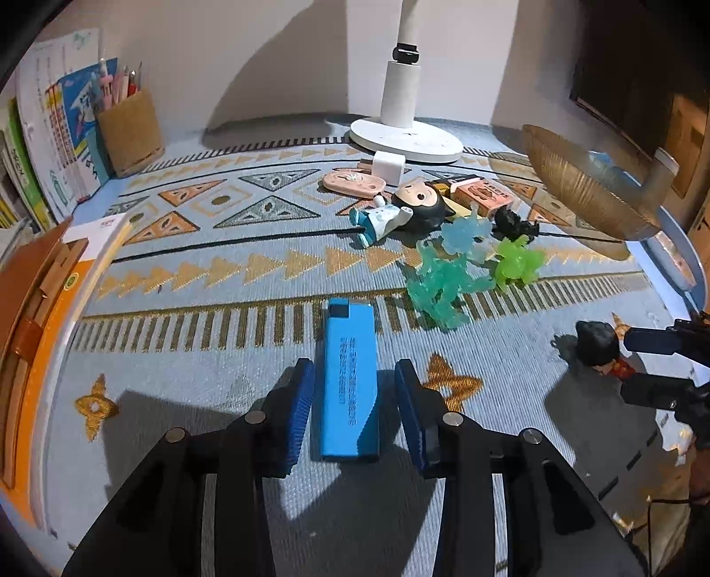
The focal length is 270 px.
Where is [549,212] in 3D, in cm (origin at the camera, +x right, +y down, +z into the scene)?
(24.3, -10.3, 25.9)

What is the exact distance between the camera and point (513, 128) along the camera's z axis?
15.69 inches

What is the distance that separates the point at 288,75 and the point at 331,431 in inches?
17.83

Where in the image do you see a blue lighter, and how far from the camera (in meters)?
[349,382], 0.113 meters

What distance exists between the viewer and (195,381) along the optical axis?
4.66 inches

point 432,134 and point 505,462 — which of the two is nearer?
point 505,462

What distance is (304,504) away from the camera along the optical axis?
0.09 metres

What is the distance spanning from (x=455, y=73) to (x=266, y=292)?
46.3 centimetres

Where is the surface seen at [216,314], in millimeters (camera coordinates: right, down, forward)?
(-79, 10, 145)

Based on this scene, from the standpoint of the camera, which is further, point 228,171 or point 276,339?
point 228,171

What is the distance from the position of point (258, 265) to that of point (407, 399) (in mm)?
127

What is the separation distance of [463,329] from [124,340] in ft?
0.69

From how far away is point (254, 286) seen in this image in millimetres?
160

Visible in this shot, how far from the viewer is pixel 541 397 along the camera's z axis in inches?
4.79

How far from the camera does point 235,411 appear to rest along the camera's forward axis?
0.369 ft

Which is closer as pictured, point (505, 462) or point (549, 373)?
point (505, 462)

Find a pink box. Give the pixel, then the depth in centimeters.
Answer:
(484, 193), 21.9 centimeters

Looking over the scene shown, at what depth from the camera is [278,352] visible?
0.439 feet

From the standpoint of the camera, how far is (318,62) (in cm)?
29.8

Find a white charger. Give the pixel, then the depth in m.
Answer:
(388, 167), 0.230 m

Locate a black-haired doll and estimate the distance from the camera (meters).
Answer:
(400, 211), 0.170 meters
